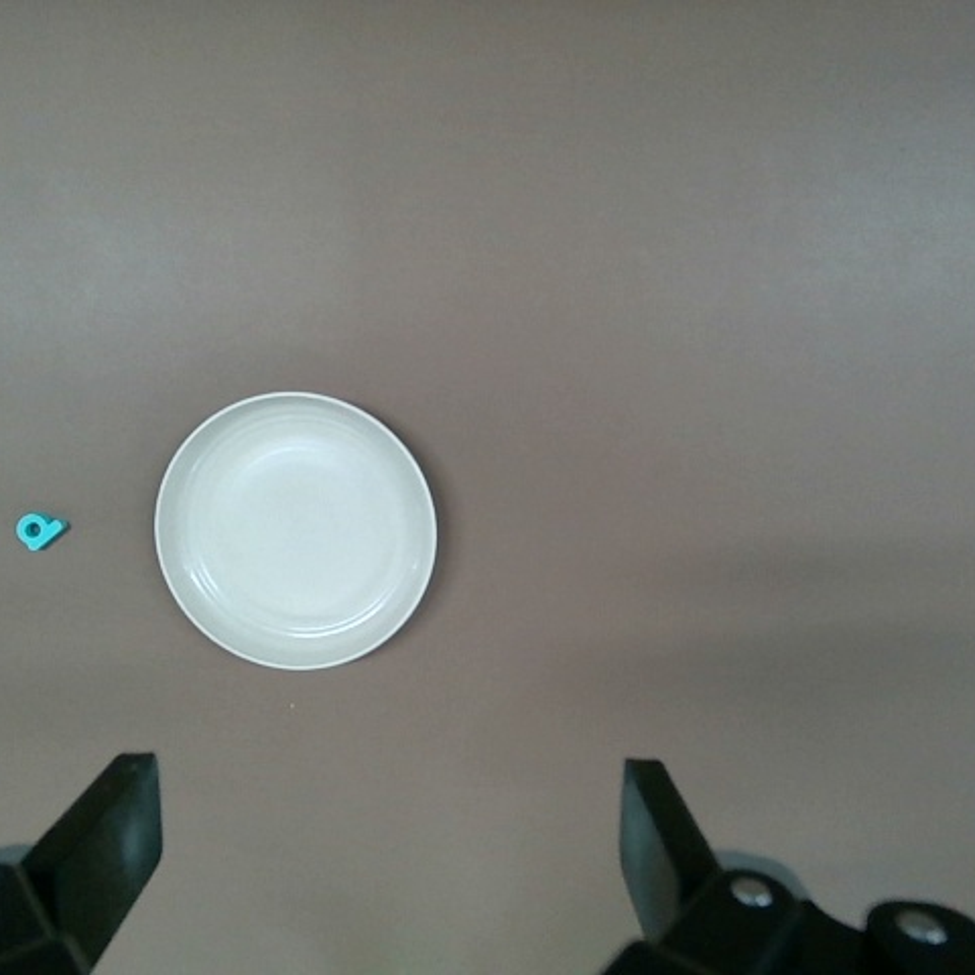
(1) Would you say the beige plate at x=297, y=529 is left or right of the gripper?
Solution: left
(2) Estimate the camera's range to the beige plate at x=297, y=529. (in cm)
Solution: 57.0 cm
